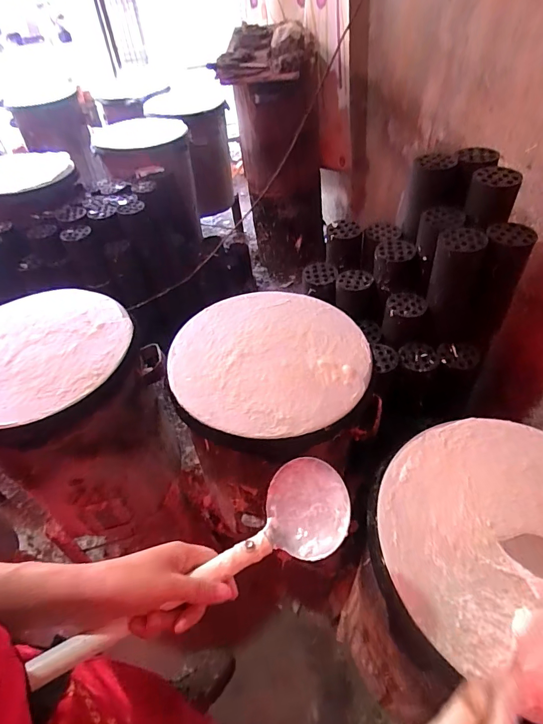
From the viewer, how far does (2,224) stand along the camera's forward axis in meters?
1.375

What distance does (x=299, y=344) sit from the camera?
77.1 centimetres

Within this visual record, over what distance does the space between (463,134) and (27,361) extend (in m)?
1.409

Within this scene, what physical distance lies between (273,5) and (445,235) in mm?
2115

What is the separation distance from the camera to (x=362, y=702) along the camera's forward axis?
3.475 feet

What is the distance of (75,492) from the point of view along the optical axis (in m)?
0.860

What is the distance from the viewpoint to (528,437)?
2.057 feet

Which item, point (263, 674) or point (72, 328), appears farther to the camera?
point (263, 674)

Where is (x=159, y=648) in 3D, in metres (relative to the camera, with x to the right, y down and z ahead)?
(-0.307, 0.790, 1.099)

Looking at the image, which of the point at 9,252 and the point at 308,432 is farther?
the point at 9,252

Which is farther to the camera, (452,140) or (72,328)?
(452,140)

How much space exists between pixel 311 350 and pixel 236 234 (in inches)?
75.88

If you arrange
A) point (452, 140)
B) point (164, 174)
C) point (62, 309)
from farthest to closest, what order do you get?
1. point (164, 174)
2. point (452, 140)
3. point (62, 309)

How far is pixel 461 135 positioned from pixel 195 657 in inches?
69.07

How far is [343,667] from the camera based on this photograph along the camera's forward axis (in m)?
1.031

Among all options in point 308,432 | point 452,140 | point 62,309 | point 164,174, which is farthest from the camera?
point 164,174

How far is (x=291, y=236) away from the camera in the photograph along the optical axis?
2.063m

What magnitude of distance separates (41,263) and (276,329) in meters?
1.022

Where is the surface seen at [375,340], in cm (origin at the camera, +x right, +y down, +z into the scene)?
(28.1, -5.7, 107.8)

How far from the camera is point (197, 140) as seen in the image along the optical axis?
182.2cm

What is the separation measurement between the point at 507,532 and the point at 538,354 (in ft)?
2.595

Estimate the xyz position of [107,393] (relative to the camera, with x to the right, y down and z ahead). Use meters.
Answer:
(-0.306, 0.059, 0.743)

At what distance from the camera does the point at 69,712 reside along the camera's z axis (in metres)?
0.339
